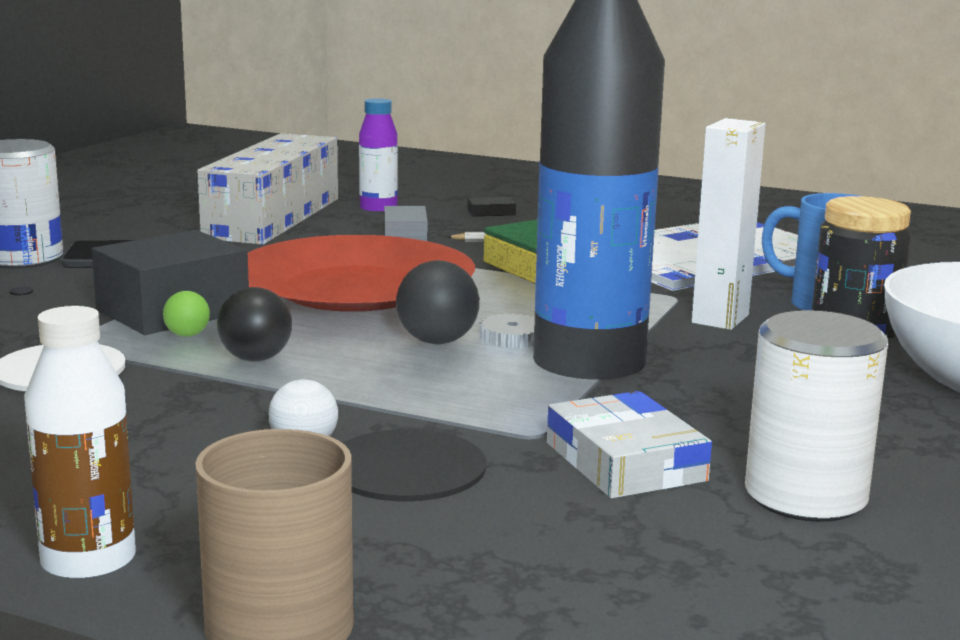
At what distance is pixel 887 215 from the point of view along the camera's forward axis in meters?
1.057

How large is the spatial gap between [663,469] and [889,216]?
1.184 feet

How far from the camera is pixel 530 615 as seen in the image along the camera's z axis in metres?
0.684

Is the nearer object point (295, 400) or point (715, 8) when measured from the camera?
point (295, 400)

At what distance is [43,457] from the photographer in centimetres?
69.3

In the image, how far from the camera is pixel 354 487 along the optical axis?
2.667ft

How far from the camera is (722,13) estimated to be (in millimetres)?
3660

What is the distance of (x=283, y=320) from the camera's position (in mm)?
1002

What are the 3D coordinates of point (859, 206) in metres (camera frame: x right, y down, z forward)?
(0.308, -0.092, 1.081)

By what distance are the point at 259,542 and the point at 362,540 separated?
0.485 feet

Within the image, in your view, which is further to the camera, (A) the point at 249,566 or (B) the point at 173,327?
(B) the point at 173,327

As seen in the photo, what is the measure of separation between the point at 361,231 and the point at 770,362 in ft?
2.311

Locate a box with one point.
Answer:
[268,187]

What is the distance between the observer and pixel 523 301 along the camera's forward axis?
3.861 ft

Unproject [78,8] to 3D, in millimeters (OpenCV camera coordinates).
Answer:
(-526, -408, 1746)

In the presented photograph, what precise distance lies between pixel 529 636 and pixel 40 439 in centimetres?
27.1

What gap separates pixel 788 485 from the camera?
784mm

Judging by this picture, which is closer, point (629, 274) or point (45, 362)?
point (45, 362)
